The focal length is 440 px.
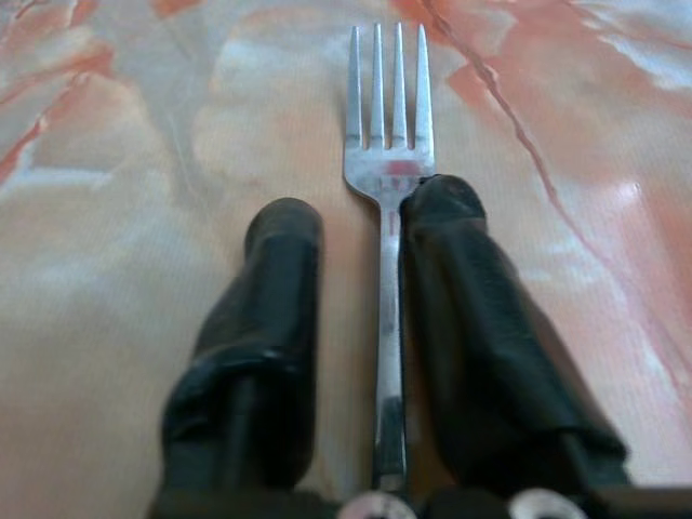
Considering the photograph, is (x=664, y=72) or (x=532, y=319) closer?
(x=532, y=319)

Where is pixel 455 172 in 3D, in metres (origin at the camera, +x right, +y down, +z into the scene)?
(0.027, -0.021, 0.108)

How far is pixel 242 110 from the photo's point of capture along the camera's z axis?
127 mm

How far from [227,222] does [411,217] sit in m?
0.045

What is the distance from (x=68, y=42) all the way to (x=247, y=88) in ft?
0.256

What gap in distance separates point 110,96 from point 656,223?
156 millimetres

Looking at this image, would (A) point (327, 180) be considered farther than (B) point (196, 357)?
Yes

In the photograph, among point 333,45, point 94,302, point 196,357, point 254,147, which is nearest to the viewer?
point 196,357

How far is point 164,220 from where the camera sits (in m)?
0.108

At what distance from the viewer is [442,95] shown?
0.402 ft

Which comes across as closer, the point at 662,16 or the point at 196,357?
the point at 196,357

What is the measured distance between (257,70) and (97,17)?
7.8 cm

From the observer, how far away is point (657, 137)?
10.9cm

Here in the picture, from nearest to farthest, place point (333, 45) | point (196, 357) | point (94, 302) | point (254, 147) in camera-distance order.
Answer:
point (196, 357) → point (94, 302) → point (254, 147) → point (333, 45)

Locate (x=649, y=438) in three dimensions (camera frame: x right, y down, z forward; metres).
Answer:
(0.053, 0.031, 0.075)

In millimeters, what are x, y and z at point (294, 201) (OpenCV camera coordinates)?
(-13, -14, 106)

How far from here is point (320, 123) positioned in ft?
0.397

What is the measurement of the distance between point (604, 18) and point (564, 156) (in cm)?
6.4

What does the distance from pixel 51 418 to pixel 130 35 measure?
13.4 cm

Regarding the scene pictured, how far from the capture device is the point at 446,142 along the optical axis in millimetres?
113

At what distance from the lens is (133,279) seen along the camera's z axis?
99 millimetres

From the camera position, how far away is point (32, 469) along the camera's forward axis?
0.258ft

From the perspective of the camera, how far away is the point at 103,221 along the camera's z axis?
110mm
